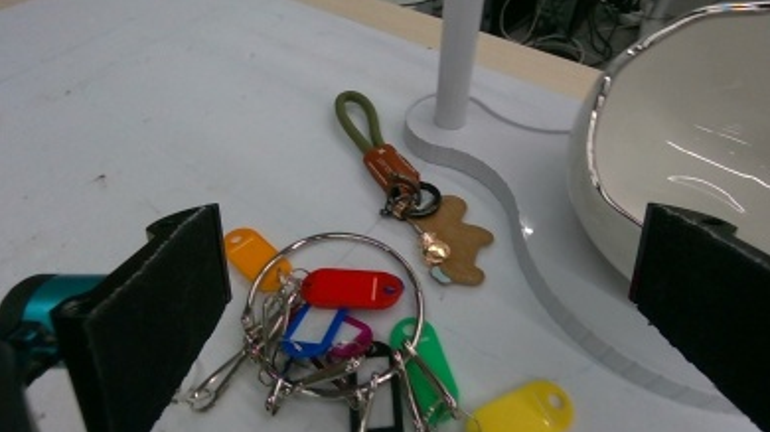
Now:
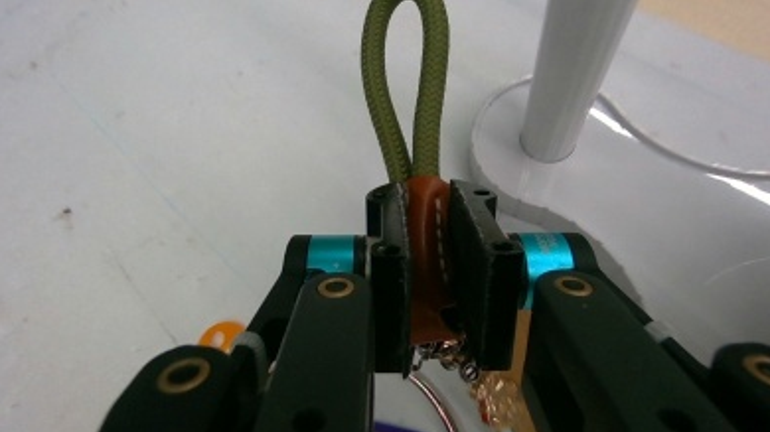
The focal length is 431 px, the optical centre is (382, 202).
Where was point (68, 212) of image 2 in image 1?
[102, 177]
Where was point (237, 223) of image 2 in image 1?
[247, 176]
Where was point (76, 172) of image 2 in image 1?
[108, 153]
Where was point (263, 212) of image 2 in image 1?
[266, 169]
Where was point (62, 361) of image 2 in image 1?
[99, 267]
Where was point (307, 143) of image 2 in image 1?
[295, 132]
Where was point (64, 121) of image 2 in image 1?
[97, 124]
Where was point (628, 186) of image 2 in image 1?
[495, 138]
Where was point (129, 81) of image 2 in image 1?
[154, 101]
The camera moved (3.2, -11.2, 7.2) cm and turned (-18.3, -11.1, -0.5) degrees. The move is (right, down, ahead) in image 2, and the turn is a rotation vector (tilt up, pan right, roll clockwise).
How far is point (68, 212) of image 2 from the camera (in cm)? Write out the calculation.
In image 1: (102, 177)
Lens distortion: small
Without the rotation = (102, 177) rotated by (18.3, 11.1, 0.5) degrees = (195, 39)
Disparity in y = 39 − 212 = -173 px
Pixels from centre = 39 − 202 = -163 px
Depth = (focal length × move down − pixels from centre × move ahead) / disparity = (431 × (-11.2) − (-163) × 7.2) / (-173) = (-4827.2 − (-1173.6)) / (-173) = -3653.6 / (-173) = 21.1 cm
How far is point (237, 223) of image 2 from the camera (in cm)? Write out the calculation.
In image 1: (247, 176)
Lens distortion: small
Without the rotation = (247, 176) rotated by (18.3, 11.1, 0.5) degrees = (330, 33)
Disparity in y = 33 − 223 = -190 px
Pixels from centre = 33 − 202 = -169 px
Depth = (focal length × move down − pixels from centre × move ahead) / disparity = (431 × (-11.2) − (-169) × 7.2) / (-190) = (-4827.2 − (-1216.8)) / (-190) = -3610.4 / (-190) = 19.0 cm
